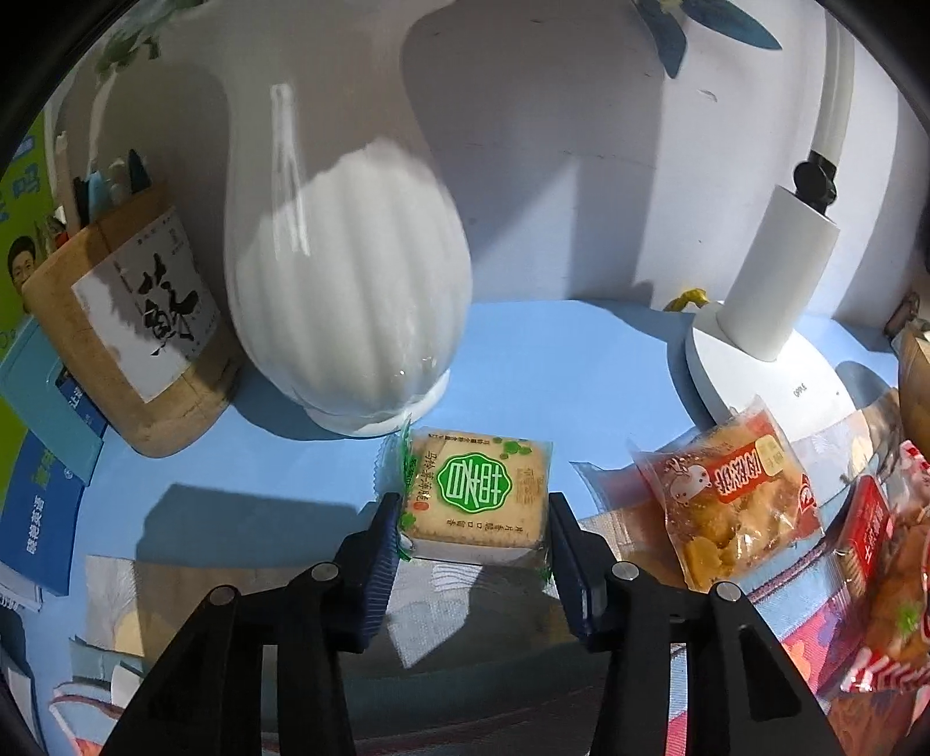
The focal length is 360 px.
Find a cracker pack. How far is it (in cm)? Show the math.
Position in the image: (474, 499)
Endpoints: (407, 491), (547, 505)
Size in the image = sqrt((547 - 407)^2 + (505 - 491)^2) = 141 px
True size: about 4.7 cm
Depth = focal length * true size / size in the image = 360 * 4.7 / 141 = 12.0 cm
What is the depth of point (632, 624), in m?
0.058
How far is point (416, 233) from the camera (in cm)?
9.2
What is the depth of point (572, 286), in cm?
21.5
